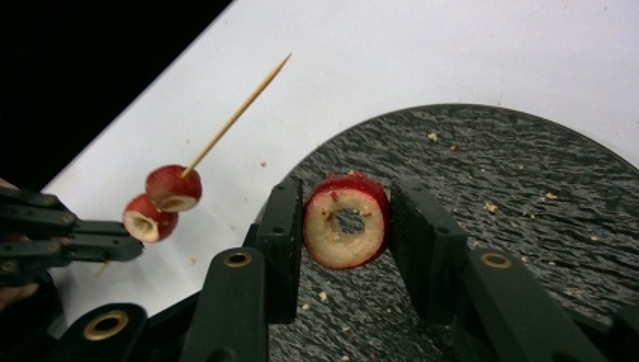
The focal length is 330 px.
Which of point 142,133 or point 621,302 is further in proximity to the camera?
point 142,133

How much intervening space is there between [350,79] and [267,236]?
0.227 meters

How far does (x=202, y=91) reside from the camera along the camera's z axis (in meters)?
0.364

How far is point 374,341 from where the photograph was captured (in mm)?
160

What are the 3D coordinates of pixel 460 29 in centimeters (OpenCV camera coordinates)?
(10.7, -11.5, 24.6)

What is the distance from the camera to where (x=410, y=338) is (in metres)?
0.154

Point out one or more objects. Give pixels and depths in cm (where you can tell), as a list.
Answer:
- plate [514, 187]: 16.2 cm
- thin wooden skewer [235, 115]

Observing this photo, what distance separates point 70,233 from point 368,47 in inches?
10.42

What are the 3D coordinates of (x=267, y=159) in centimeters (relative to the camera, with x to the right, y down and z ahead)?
(-4.2, -1.8, 26.7)

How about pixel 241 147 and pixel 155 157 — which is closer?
pixel 241 147

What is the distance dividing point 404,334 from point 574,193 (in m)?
0.101

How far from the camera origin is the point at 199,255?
0.812ft

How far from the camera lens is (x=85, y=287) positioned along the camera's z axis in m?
0.286

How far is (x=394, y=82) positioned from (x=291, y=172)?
0.353 ft

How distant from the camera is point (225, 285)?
0.193 ft

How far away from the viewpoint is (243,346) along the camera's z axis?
1.79 inches

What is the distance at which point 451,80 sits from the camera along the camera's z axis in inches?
8.95

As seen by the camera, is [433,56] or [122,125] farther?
[122,125]
